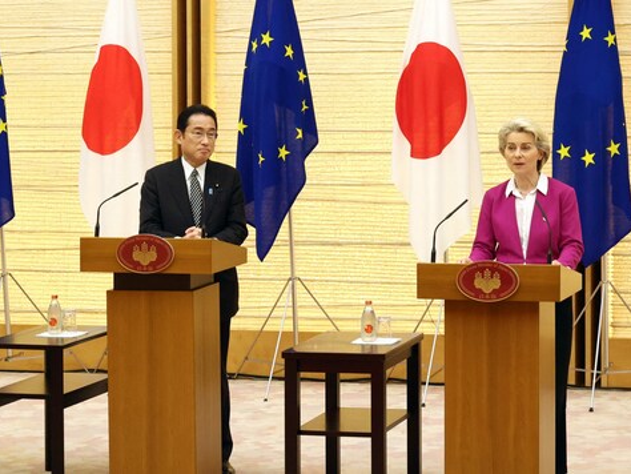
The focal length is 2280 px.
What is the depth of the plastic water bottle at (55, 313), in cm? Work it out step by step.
Edges: (54, 294), (54, 331)
Actual span ≈ 17.0 cm
Span in pixels = 331 - 294 = 37 px
Distance from the camera = focal length * actual span / span in pixels = 2280 * 17.0 / 37 = 1047.6 cm
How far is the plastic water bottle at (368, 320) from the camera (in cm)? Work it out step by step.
Edges: (369, 299), (369, 341)
Actual span ≈ 17.1 cm
Span in pixels = 341 - 299 = 42 px
Distance from the camera = focal length * actual span / span in pixels = 2280 * 17.1 / 42 = 928.3 cm
